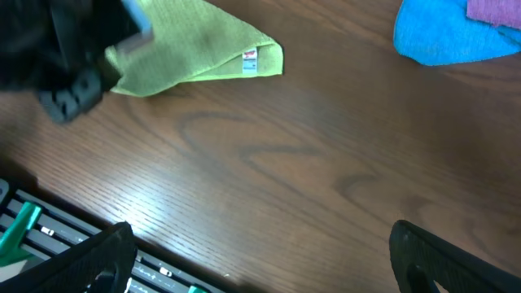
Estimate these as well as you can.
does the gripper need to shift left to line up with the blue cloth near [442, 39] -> nope
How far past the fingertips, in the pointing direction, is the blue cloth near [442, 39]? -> roughly 13.3 inches
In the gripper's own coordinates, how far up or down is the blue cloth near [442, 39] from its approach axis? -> 2.1 inches up
